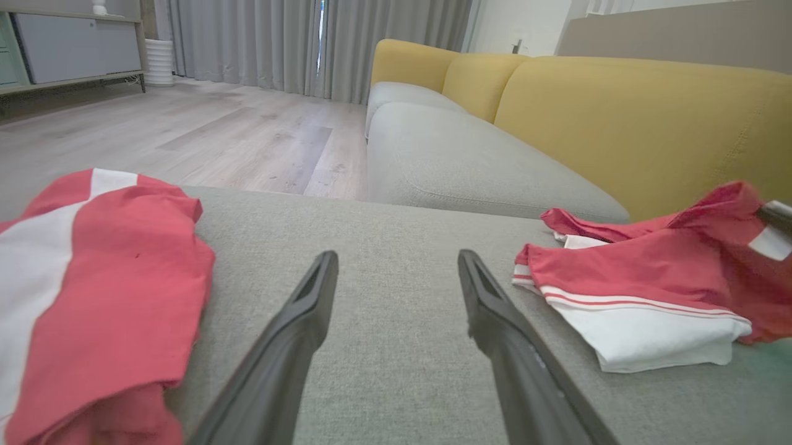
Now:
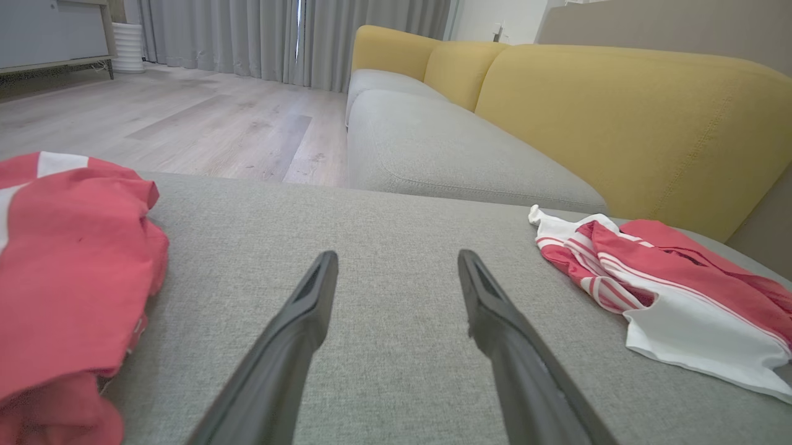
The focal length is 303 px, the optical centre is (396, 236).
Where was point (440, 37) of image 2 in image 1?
[459, 49]
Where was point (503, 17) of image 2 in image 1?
[522, 29]
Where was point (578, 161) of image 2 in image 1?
[601, 174]
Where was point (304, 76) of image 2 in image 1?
[324, 89]
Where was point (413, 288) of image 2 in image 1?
[444, 305]
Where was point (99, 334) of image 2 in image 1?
[163, 347]
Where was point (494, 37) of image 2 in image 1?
[513, 49]
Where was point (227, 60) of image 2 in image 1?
[251, 73]
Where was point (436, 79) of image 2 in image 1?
[455, 91]
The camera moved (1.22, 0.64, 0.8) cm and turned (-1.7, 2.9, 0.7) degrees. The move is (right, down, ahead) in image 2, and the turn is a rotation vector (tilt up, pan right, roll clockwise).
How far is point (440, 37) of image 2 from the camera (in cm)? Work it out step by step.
In image 1: (459, 49)
Lens distortion: small
With the camera's turn undone = (459, 49) rotated by (1.7, -2.9, -0.7) degrees = (442, 37)
Disparity in x = 442 - 440 = 2 px, too small to triangulate
Depth ~ 313.8 cm
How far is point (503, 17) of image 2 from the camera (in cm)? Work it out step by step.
In image 1: (522, 29)
Lens distortion: small
With the camera's turn undone = (522, 29) rotated by (1.7, -2.9, -0.7) degrees = (504, 18)
Disparity in x = 504 - 503 = 1 px, too small to triangulate
Depth ~ 193.4 cm
